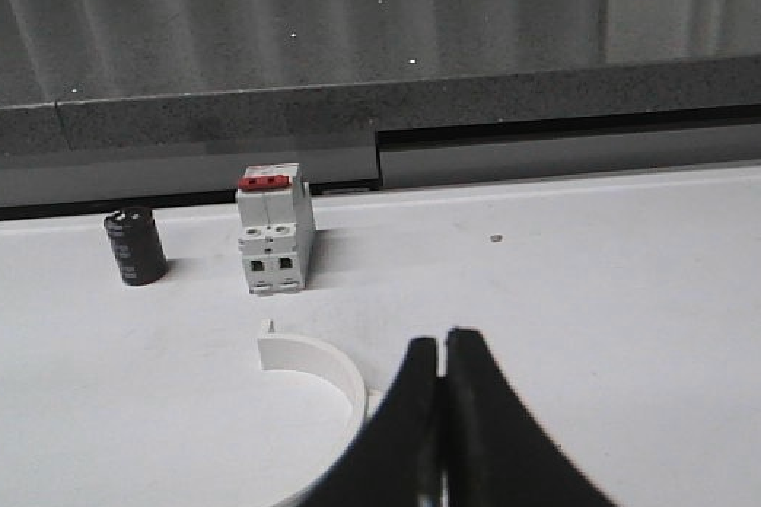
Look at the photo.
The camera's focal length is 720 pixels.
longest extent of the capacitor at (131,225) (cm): 5.2
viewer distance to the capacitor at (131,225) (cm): 47.2
